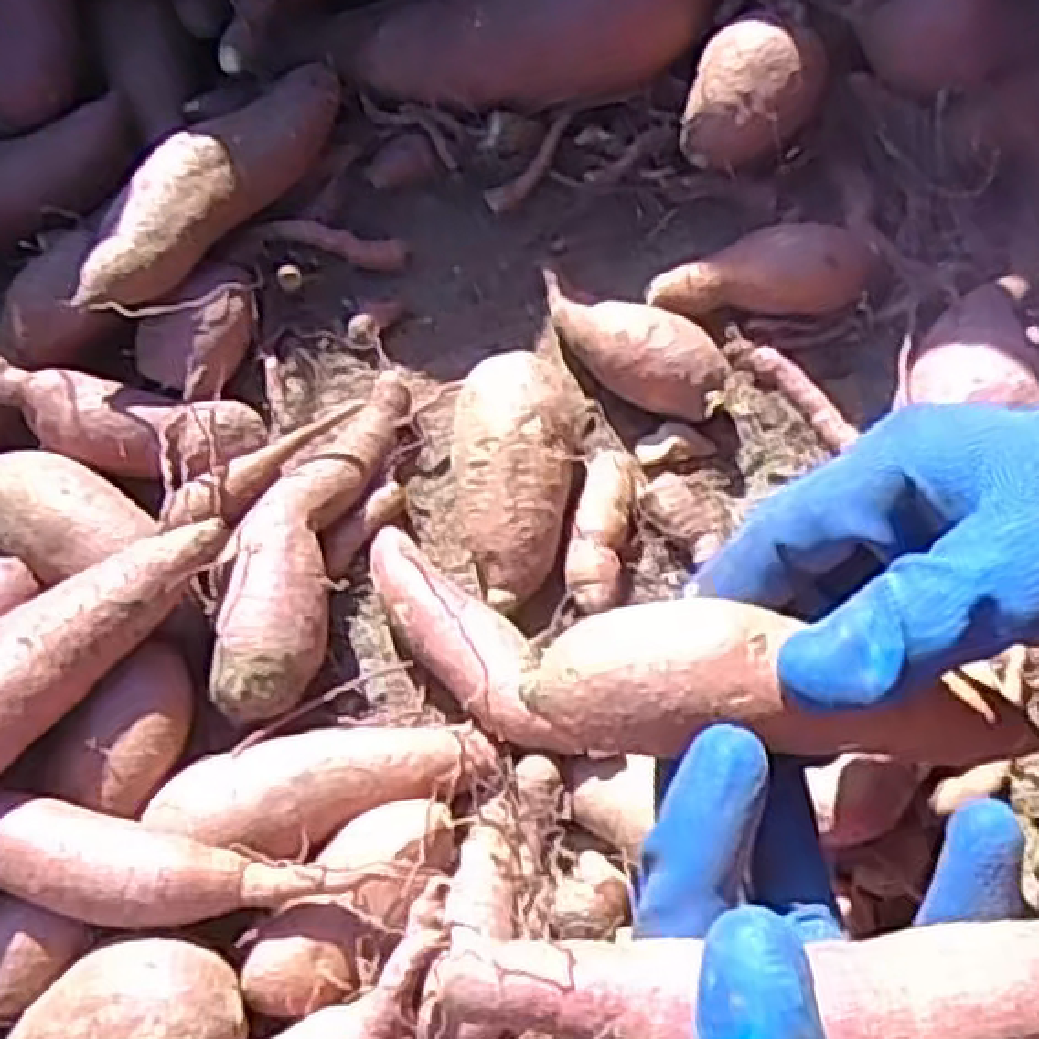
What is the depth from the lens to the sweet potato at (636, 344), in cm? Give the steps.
Opposite edges: (548, 308), (730, 373)
True size across the line of sight ≈ 7.7 cm
Size in pixels = sqrt((730 - 548)^2 + (373 - 308)^2) = 193 px
Focal length ≈ 1210 px
Depth = focal length * true size / size in pixels = 1210 * 7.7 / 193 = 48.3 cm
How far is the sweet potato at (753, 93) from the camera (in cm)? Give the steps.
Opposite edges: (747, 17), (746, 167)
True size across the line of sight ≈ 6.4 cm
Size in pixels = sqrt((747 - 746)^2 + (167 - 17)^2) = 150 px
Depth = focal length * true size / size in pixels = 1210 * 6.4 / 150 = 51.6 cm
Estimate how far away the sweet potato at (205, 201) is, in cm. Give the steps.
Opposite edges: (71, 303), (335, 72)
True size across the line of sight ≈ 14.2 cm
Size in pixels = sqrt((335 - 71)^2 + (303 - 72)^2) = 351 px
Depth = focal length * true size / size in pixels = 1210 * 14.2 / 351 = 49.0 cm
